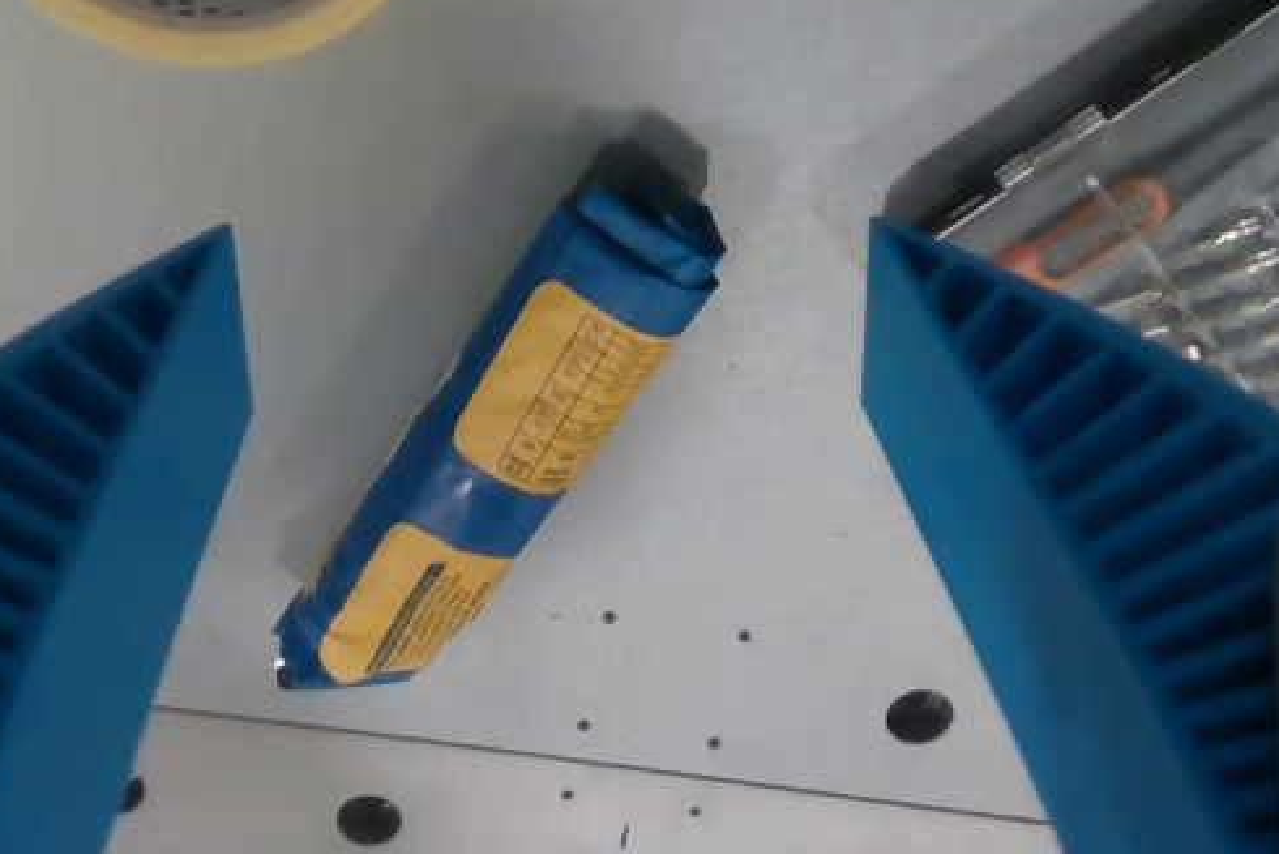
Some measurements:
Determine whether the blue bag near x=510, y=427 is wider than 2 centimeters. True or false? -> true
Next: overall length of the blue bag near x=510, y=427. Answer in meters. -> 0.150 meters
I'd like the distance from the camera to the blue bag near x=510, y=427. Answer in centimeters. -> 35.0 centimeters
